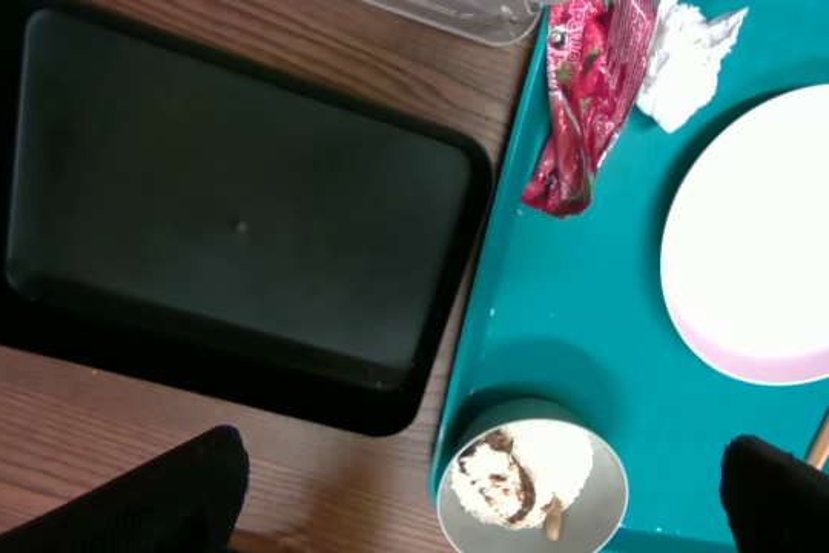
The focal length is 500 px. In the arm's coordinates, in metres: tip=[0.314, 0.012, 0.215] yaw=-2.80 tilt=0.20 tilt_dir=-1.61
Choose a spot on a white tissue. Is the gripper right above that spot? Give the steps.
White tissue: at (691, 45)
Where the gripper would land: (458, 239)
Error right in the picture ≈ 0.115 m
Error up in the picture ≈ 0.106 m
Picture right, in the arm's axes = (cos(yaw), sin(yaw)) = (cos(-2.80), sin(-2.80)) = (-0.942, -0.335)
Picture up, in the arm's axes = (-sin(yaw), cos(yaw)) = (0.335, -0.942)
Move = error right × picture right + error up × picture up = 0.115 × (-0.942, -0.335) + 0.106 × (0.335, -0.942) = (-0.073, -0.138) m
Goal = tip + move = (0.314, 0.012) + (-0.073, -0.138) = (0.241, -0.126) m
Distance to move = √((-0.073)² + (-0.138)²) = 0.156 m
Lined up (within 0.02 m)? 0.156 ≥ 0.02, so no
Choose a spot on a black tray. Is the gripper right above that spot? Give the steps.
Black tray: at (241, 214)
Where the gripper would land: (458, 239)
Error right in the picture ≈ -0.129 m
Error up in the picture ≈ 0.015 m
Picture right, in the arm's axes = (cos(yaw), sin(yaw)) = (cos(-2.80), sin(-2.80)) = (-0.942, -0.335)
Picture up, in the arm's axes = (-sin(yaw), cos(yaw)) = (0.335, -0.942)
Move = error right × picture right + error up × picture up = -0.129 × (-0.942, -0.335) + 0.015 × (0.335, -0.942) = (0.127, 0.029) m
Goal = tip + move = (0.314, 0.012) + (0.127, 0.029) = (0.441, 0.041) m
Distance to move = √(0.127² + 0.029²) = 0.130 m
Lined up (within 0.02 m)? 0.130 ≥ 0.02, so no
